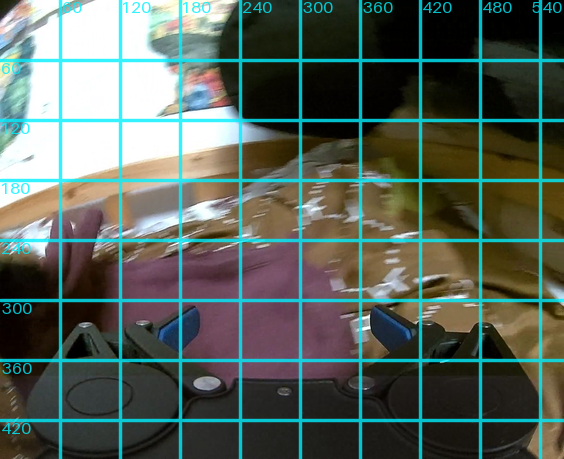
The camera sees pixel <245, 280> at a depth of 26.3 cm.
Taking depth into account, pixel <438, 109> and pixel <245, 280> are 33.9 cm apart.
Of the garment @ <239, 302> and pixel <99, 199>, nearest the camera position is the garment @ <239, 302>.
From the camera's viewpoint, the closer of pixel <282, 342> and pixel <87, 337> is pixel <87, 337>.
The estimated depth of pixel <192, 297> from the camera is 26.7 cm.
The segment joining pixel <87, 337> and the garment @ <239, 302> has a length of 18.1 cm.
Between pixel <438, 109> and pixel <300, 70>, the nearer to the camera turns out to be pixel <300, 70>.
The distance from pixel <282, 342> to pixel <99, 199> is 47.8 cm.
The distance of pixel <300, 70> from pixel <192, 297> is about 26.7 cm.
